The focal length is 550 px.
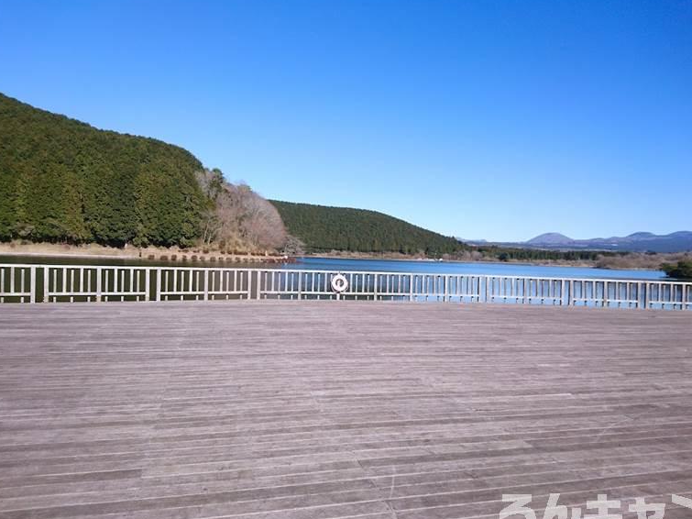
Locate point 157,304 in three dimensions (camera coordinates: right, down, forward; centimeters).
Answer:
(-313, 75, 903)

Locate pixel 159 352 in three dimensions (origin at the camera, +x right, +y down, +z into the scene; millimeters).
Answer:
(-1779, 890, 5199)

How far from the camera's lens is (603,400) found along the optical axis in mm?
4210

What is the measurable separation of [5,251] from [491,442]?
4471 cm

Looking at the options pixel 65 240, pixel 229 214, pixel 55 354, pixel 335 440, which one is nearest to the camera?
pixel 335 440

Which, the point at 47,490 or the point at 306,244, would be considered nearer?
the point at 47,490

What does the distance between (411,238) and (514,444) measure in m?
65.4

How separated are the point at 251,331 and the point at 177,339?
0.96 meters

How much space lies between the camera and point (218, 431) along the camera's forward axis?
10.3 ft

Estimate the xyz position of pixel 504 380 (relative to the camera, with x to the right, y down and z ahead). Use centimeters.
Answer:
(136, 105, 468)

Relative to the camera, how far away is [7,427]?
3.08 meters

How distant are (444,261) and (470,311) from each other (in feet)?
161

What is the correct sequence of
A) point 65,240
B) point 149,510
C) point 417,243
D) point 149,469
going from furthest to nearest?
point 417,243 → point 65,240 → point 149,469 → point 149,510

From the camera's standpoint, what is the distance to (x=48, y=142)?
50570 mm

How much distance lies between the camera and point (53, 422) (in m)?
3.20

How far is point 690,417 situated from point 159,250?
46.9m

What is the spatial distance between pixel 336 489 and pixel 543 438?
4.84ft

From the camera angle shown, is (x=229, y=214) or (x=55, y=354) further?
(x=229, y=214)

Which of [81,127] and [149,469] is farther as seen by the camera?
[81,127]

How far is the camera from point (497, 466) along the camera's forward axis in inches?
109

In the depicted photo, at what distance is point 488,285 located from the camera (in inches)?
497

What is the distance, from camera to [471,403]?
156 inches

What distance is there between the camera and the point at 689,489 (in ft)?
8.59
